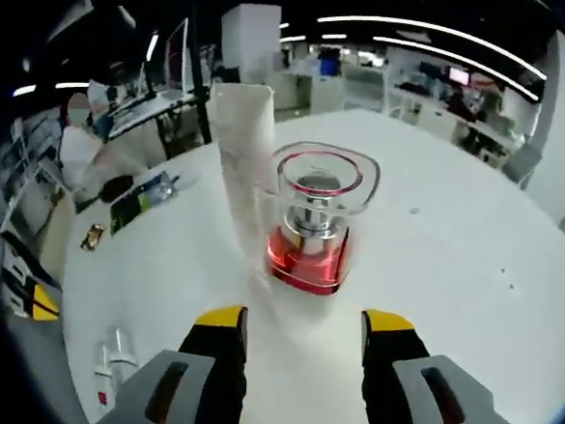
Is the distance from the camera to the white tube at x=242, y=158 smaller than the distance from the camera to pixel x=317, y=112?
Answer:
Yes
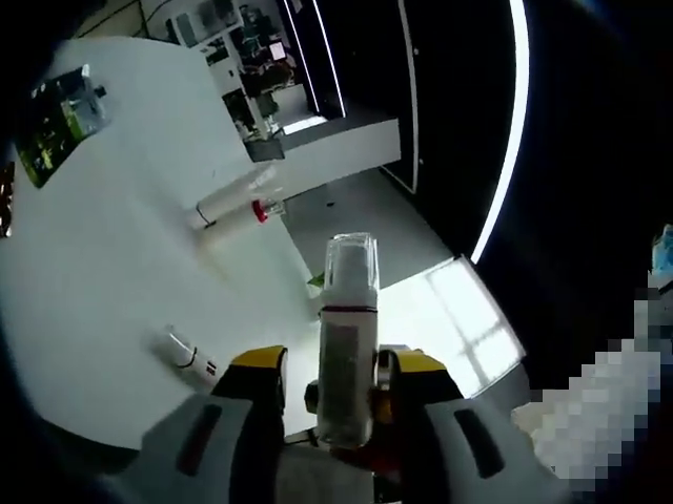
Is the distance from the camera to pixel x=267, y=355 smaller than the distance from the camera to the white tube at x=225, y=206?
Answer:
Yes
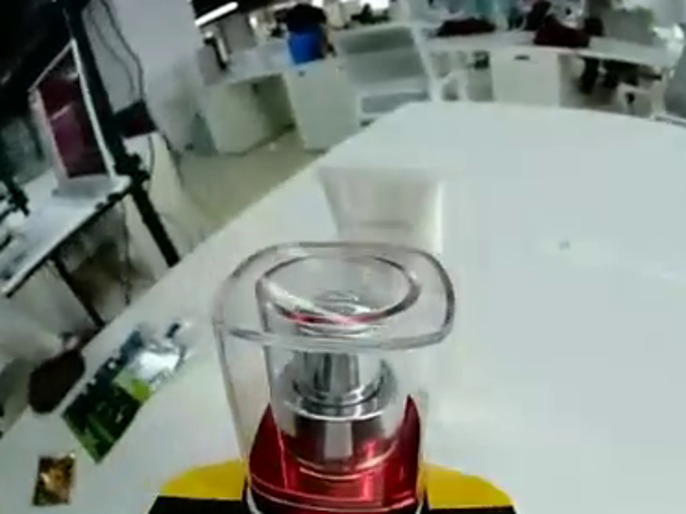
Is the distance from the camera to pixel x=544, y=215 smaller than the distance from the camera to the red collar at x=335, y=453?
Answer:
No
